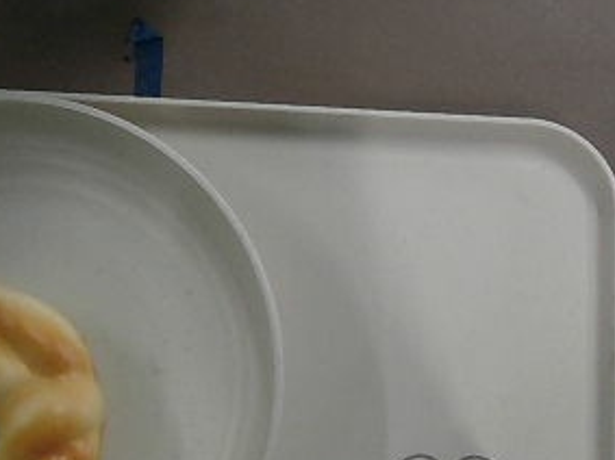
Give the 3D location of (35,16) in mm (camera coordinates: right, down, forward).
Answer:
(-104, -82, 393)

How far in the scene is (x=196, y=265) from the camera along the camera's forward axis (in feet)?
1.19

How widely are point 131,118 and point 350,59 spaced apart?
0.09m

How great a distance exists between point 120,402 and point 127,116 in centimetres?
10.5

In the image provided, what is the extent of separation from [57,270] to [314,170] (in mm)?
99

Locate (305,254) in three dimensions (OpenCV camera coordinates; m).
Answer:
(-0.001, 0.009, 0.368)

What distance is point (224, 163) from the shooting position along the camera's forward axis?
37.6cm

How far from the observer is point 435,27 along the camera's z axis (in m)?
0.38

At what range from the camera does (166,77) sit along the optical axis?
0.39 meters

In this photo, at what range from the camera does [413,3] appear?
385mm

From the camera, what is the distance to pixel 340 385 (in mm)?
360

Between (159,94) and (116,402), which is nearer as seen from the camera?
(116,402)

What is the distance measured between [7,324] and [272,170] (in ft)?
0.35

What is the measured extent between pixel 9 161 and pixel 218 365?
0.345 feet

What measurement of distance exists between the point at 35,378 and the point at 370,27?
0.18 m

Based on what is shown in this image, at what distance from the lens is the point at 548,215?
366 millimetres

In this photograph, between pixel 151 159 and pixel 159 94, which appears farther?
pixel 159 94

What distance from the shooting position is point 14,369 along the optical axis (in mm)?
336

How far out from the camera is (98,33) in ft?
1.28

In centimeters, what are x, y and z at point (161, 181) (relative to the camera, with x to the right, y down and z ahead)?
(-5.1, -1.7, 35.7)

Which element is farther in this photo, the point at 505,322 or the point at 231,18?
the point at 231,18
